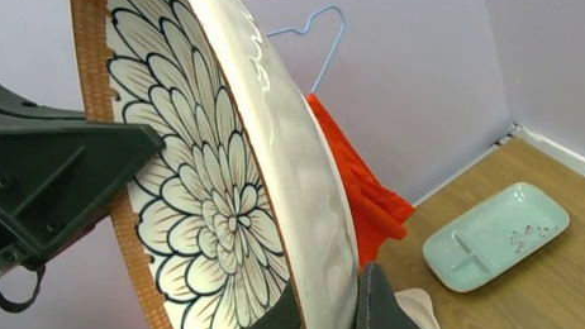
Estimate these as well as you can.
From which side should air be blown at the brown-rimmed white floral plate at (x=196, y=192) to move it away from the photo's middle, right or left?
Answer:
Right
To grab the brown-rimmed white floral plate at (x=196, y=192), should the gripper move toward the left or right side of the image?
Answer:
Left
